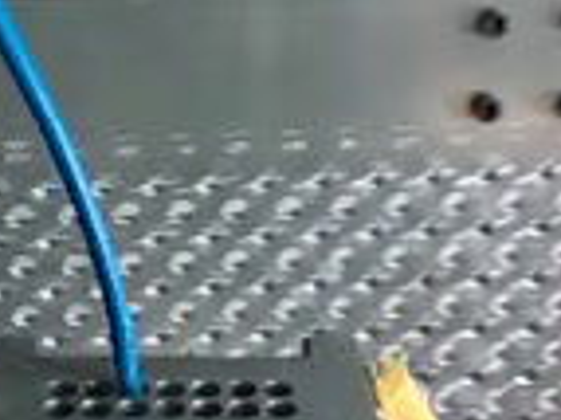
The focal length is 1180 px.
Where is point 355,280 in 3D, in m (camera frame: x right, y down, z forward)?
(0.028, 0.026, 0.445)

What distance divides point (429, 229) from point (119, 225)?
11.4cm

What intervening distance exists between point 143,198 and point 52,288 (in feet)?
0.164

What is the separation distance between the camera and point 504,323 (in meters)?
0.455

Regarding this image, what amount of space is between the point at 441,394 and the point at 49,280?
15.7 centimetres

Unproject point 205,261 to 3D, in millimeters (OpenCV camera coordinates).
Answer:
(-28, 19, 439)

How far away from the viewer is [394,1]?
1.356 ft

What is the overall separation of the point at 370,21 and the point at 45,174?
0.127 metres

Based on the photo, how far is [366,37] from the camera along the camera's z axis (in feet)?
1.367

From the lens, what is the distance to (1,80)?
412 millimetres

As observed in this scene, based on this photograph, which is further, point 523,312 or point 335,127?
point 523,312

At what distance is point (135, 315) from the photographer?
17.45 inches

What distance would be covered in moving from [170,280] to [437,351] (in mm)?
105

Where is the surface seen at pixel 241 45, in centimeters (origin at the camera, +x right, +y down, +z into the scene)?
(-1.4, -5.7, 41.4)

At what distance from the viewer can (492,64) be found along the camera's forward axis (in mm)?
423

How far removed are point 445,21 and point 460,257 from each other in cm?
8.8

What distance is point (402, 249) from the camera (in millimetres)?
444

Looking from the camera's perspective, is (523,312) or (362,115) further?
(523,312)

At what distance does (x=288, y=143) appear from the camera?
427 mm

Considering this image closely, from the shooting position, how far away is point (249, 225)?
435mm
